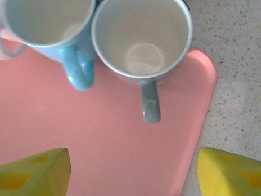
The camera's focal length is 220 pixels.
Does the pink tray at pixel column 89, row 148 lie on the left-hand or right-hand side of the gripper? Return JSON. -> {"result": "left"}
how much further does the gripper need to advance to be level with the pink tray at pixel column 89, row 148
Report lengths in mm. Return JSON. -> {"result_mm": 127}
